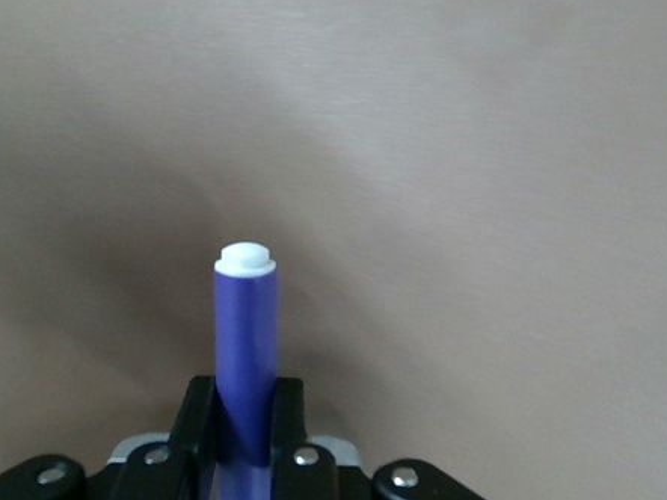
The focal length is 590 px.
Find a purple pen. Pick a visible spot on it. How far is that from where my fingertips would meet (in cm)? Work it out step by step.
Where the fingertips would meet: at (244, 415), depth: about 16.4 cm
Purple pen: at (243, 266), depth: about 13.8 cm
Ahead = object depth - fingertip depth = 13.8 - 16.4 = -2.6 cm
Right of the fingertips: about 0.2 cm
Down from the fingertips: about -4.5 cm
Distance = sqrt(ahead^2 + right^2 + down^2) = sqrt((-2.6)^2 + 0.2^2 + (-4.5)^2) = 5.2 cm
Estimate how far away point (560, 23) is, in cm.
14.6
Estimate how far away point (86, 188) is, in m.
0.149
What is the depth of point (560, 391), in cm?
16.1
